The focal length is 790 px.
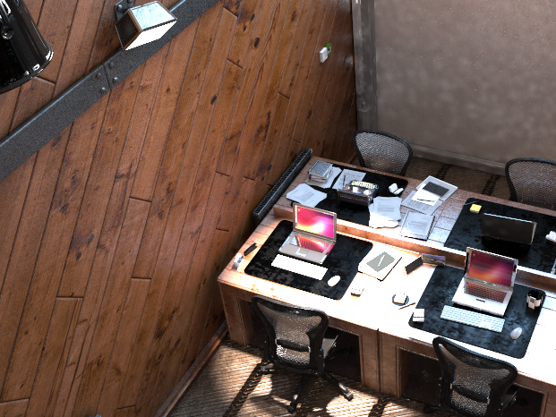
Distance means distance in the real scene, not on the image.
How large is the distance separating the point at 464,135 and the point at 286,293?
3.03 meters

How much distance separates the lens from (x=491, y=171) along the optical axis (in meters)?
8.04

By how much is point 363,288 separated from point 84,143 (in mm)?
2409

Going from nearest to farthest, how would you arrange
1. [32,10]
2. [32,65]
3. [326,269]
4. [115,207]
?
[32,65] < [32,10] < [115,207] < [326,269]

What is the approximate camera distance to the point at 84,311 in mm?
5043

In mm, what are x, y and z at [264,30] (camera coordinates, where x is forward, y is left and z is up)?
(6242, 102, 1386)

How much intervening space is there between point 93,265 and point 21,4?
2677 millimetres

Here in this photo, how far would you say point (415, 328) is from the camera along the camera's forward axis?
222 inches

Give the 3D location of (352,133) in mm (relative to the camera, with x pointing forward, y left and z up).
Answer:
(8434, -792, 794)

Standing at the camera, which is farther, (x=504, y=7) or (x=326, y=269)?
(x=504, y=7)

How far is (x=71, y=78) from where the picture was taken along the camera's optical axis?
176 inches

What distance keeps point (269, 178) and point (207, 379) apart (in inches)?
70.4

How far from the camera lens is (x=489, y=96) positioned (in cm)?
759

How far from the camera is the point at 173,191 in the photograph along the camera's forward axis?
221 inches

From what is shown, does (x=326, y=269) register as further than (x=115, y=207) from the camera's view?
Yes

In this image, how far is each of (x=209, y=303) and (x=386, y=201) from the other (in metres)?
1.71

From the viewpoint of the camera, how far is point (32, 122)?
421 centimetres

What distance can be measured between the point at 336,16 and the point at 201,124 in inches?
90.0

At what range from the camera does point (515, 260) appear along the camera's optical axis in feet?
18.4

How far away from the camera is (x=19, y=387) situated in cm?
466

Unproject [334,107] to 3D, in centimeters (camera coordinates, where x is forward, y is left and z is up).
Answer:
(782, -56, 99)

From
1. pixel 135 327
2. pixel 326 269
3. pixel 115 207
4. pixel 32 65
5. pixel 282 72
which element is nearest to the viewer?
pixel 32 65

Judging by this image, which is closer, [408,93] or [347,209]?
[347,209]
